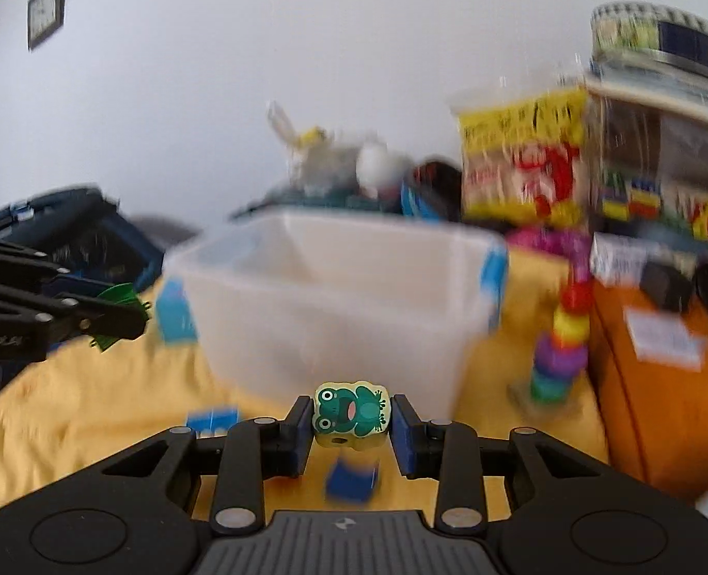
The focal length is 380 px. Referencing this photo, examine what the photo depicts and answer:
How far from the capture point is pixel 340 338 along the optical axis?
0.27 metres

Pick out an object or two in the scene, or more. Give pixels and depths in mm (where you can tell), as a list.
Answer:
- green block (121, 293): 190 mm
- ring stacker (560, 351)
- bin (335, 304): 242 mm
- yellow cloth (72, 413): 308 mm
- frog block (351, 415): 134 mm
- orange box (676, 382): 213 mm

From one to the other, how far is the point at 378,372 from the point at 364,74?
672 mm

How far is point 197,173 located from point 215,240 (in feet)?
2.21

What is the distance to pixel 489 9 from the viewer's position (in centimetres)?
54.8

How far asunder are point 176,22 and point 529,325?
1022 mm

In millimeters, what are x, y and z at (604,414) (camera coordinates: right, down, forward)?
(251, 122, 309)

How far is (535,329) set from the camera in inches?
15.77

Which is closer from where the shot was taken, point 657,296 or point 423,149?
point 657,296

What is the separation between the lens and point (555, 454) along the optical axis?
0.07m

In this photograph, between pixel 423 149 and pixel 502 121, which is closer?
pixel 502 121

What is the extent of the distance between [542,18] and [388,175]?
43.6cm

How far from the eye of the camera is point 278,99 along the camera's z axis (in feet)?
2.60

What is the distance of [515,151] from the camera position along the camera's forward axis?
0.55 metres

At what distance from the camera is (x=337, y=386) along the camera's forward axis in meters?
0.14

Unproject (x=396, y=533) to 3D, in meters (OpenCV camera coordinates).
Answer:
(0.007, 0.037, 0.049)

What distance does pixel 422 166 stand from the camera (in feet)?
2.23

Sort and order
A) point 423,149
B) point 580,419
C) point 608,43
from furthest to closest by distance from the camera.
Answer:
point 423,149
point 608,43
point 580,419
